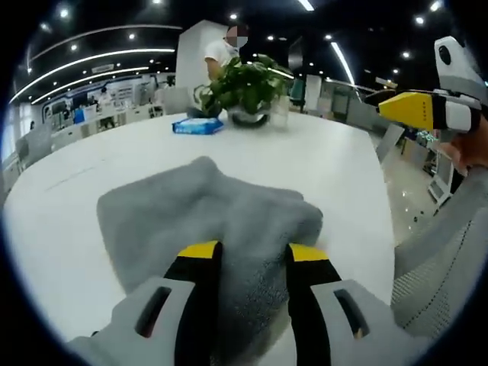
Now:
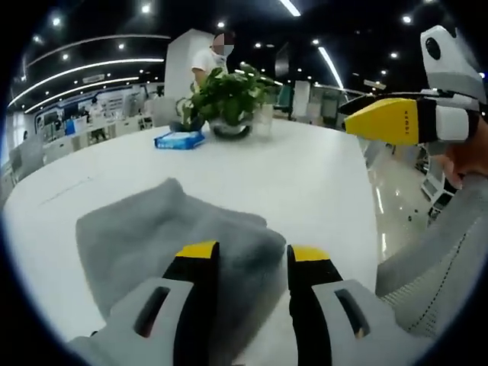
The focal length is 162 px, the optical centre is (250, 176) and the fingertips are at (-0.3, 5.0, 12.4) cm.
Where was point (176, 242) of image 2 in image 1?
[215, 219]
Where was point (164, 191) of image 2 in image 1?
[199, 168]
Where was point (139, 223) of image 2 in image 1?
[172, 199]
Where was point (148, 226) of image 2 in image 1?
[181, 203]
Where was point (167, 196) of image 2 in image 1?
[203, 172]
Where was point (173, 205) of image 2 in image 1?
[209, 181]
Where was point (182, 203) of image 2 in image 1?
[218, 180]
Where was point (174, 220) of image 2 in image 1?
[212, 197]
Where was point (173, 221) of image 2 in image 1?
[210, 197]
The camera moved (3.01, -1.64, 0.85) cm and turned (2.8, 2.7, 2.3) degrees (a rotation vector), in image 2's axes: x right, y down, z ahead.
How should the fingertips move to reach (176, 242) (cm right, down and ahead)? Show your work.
Same point in image 1: (215, 219)
Lens distortion: too large to triangulate
Depth ≈ 13.1 cm
Right of the camera ≈ -6.9 cm
Down from the camera ≈ 6.2 cm
Offset = (right, down, depth) − fingertips = (-6.9, 6.2, 13.1) − (-0.3, 5.0, 12.4) = (-6.6, 1.2, 0.7) cm
If I closed now, would that point be between the fingertips? no
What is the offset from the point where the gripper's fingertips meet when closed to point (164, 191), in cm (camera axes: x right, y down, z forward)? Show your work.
Same point in image 1: (199, 168)
Lens distortion: too large to triangulate
Depth ≈ 17.2 cm
Right of the camera ≈ -10.2 cm
Down from the camera ≈ 1.8 cm
Offset = (right, down, depth) − fingertips = (-10.2, 1.8, 17.2) − (-0.3, 5.0, 12.4) = (-9.9, -3.2, 4.8) cm
If I closed now, would that point be between the fingertips? no
